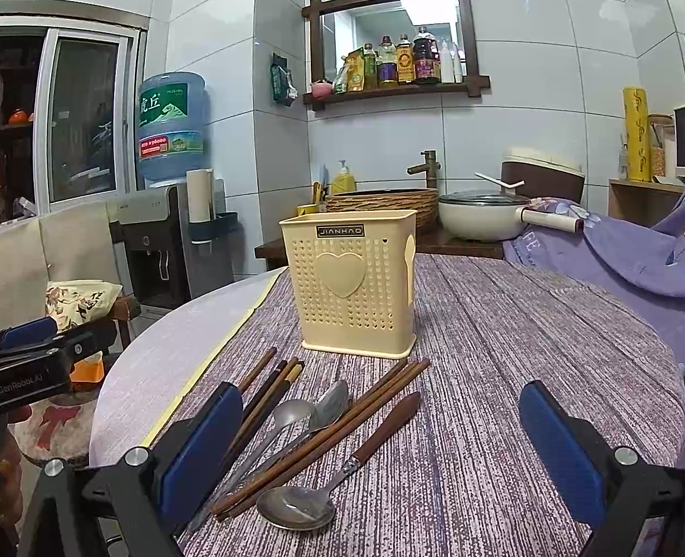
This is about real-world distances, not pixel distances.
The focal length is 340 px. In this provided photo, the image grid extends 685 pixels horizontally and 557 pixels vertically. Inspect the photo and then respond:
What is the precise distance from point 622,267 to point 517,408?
1.986 feet

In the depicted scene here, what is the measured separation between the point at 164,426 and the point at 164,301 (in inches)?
37.75

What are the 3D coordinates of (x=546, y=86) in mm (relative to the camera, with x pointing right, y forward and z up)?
(777, 1015, 768)

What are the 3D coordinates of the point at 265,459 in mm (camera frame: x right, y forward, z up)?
(-63, 234, -138)

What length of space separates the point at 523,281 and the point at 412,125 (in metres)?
0.95

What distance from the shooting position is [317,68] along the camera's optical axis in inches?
51.78

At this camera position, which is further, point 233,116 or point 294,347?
point 233,116

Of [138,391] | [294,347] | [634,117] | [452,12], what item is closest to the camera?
[138,391]

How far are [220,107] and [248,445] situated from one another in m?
1.22

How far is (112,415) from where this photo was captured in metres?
0.28

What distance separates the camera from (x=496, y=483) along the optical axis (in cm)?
18.2

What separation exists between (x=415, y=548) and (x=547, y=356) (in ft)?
0.86

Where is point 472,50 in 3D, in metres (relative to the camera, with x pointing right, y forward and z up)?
(0.483, 1.058, 0.902)

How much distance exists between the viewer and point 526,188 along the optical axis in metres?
0.96

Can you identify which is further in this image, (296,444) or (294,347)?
(294,347)

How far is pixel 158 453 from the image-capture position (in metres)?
0.07

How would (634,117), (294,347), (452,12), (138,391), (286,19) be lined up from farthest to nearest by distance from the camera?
(286,19)
(452,12)
(634,117)
(294,347)
(138,391)

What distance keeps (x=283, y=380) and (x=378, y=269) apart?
0.15 metres

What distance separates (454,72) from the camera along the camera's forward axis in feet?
3.55

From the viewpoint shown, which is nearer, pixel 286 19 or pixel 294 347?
pixel 294 347

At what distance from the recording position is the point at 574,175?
35.51 inches

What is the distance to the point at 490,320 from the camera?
43.1cm

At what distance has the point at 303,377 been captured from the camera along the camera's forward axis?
0.35 meters
